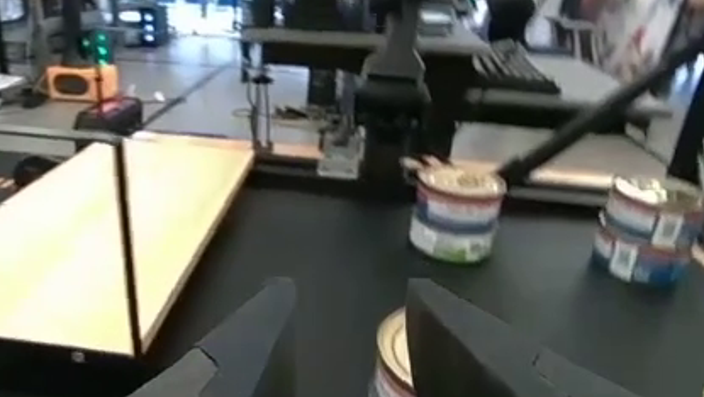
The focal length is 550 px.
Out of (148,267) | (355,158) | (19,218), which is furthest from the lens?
(355,158)

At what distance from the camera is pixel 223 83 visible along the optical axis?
471.0 cm

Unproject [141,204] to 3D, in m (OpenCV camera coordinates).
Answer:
(-0.200, 0.005, 0.505)

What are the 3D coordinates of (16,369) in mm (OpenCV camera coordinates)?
(-215, 109, 328)

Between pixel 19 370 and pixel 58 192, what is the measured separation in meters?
0.23

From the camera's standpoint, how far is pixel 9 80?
3801mm

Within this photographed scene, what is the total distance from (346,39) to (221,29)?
4.23m

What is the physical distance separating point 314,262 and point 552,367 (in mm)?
466

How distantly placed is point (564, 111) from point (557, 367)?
1025 mm

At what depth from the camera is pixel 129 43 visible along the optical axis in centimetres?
461.3

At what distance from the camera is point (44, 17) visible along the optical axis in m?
3.92

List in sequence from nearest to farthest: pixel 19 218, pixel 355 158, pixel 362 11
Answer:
1. pixel 19 218
2. pixel 355 158
3. pixel 362 11

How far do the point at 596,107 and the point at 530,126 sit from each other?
0.37m

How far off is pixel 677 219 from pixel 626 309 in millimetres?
95

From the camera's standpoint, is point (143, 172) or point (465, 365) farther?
point (143, 172)

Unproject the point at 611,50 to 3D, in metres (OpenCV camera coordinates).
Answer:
(2.186, -1.259, 4.919)

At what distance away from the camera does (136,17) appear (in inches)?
181.45

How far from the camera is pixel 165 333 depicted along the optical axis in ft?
1.33

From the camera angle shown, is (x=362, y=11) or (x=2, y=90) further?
(x=2, y=90)

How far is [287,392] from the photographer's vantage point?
0.09m

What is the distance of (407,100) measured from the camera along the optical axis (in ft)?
2.13

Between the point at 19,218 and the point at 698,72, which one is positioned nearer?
the point at 19,218

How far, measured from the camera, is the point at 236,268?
0.51m
